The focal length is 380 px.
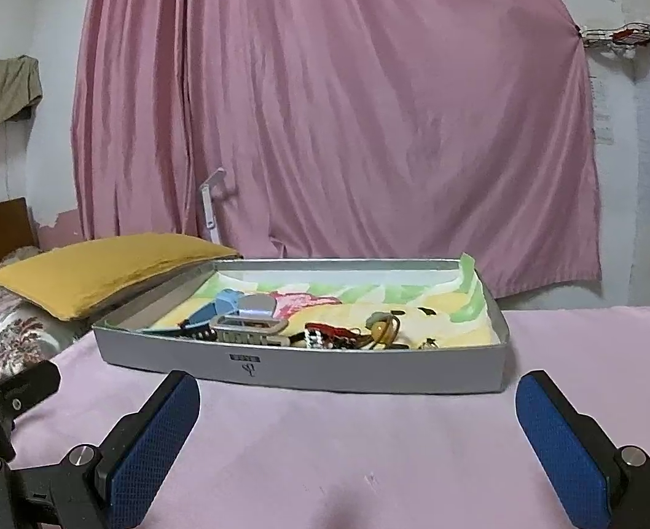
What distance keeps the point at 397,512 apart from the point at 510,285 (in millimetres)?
1315

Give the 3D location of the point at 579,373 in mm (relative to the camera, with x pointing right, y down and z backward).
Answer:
(191, 83, -230)

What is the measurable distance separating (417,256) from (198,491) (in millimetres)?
1290

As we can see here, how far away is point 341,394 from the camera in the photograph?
0.25 m

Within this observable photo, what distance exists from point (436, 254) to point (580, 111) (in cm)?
79.2

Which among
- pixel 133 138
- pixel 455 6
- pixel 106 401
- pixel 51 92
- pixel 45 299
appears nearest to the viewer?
pixel 106 401

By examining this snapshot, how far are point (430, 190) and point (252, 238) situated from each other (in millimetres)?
753

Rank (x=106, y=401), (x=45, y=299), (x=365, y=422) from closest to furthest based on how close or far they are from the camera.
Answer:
1. (x=365, y=422)
2. (x=106, y=401)
3. (x=45, y=299)

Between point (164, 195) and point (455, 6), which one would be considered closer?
point (455, 6)

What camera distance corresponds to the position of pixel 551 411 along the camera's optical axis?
0.08 m

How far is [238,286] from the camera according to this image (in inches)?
19.60

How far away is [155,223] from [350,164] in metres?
0.98

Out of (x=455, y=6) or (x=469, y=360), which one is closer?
(x=469, y=360)

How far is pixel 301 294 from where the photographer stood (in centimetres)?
45.6

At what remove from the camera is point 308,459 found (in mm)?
191

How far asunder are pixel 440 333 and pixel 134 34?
1.95m

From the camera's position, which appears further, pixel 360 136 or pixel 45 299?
pixel 360 136

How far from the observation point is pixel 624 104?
1.01 m

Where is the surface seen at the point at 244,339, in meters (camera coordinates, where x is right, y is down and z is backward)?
(-0.061, 0.055, -0.274)

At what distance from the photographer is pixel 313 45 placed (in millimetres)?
1272

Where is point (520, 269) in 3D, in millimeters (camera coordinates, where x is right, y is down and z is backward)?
(718, 16, -1259)

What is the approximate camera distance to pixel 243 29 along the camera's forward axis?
1326 mm

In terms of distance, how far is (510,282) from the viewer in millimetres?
1285
